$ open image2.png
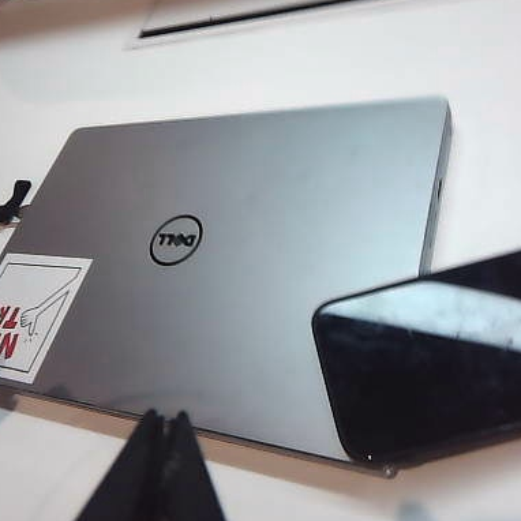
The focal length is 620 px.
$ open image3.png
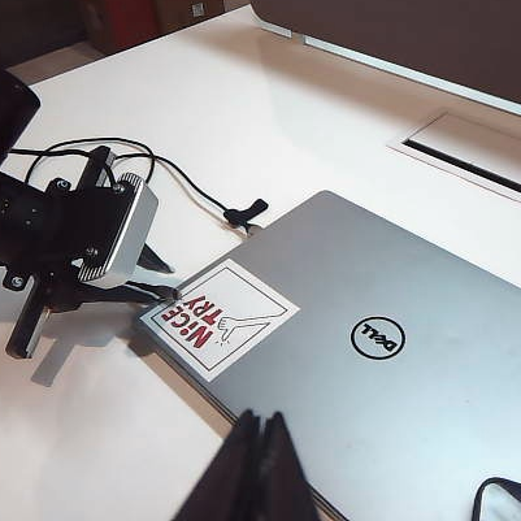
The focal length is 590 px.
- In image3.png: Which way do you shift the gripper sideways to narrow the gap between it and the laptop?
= right
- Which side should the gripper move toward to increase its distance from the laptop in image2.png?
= right
